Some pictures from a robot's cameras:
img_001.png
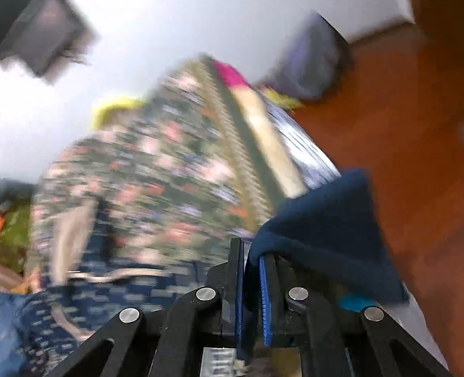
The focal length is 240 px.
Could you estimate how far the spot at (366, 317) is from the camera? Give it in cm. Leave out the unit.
6.1
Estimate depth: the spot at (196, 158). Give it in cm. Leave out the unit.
48.9
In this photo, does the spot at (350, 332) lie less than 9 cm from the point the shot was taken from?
yes
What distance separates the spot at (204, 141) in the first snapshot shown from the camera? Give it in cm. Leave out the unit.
50.7
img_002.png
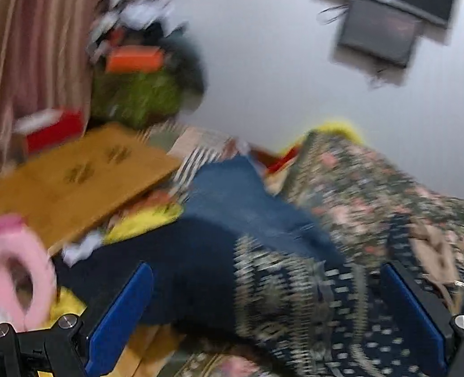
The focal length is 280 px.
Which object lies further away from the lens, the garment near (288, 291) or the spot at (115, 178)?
spot at (115, 178)
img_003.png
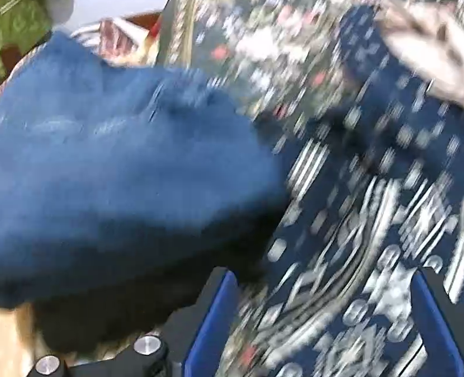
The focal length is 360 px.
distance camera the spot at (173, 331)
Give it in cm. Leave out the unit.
8.8
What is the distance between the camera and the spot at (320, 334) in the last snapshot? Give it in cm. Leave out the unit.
19.7
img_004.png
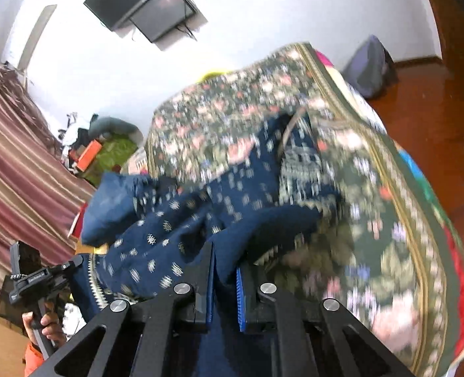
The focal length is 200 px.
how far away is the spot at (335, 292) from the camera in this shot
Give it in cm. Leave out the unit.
15.3
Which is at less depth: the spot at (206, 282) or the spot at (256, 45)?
spot at (206, 282)
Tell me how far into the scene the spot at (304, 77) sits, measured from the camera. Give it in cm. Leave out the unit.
57.5
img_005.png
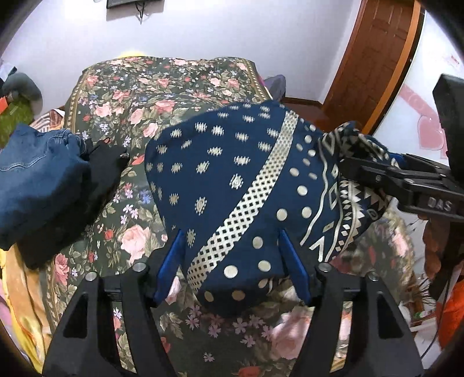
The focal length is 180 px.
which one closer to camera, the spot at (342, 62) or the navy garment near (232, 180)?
navy garment near (232, 180)
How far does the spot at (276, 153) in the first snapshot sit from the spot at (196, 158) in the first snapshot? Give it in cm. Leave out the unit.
16.1
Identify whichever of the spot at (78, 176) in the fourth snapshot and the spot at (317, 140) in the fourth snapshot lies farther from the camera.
spot at (78, 176) in the fourth snapshot
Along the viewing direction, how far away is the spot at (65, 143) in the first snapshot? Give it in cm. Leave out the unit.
130.3
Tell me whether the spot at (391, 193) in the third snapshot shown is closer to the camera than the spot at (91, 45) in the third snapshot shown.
yes
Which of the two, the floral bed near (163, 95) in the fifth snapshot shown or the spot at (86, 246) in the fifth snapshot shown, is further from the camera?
floral bed near (163, 95) in the fifth snapshot shown
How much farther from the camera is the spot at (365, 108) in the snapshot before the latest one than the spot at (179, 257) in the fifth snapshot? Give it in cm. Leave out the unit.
41.3
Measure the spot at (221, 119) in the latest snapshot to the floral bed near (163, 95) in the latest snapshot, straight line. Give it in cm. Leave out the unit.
29.4
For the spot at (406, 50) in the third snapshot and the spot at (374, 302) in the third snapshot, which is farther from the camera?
spot at (406, 50) in the third snapshot
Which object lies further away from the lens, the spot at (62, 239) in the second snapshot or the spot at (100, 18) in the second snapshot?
spot at (100, 18) in the second snapshot
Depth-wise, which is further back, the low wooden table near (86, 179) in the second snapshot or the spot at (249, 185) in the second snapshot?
low wooden table near (86, 179) in the second snapshot
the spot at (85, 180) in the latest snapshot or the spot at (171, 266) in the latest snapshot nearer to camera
spot at (171, 266) in the latest snapshot
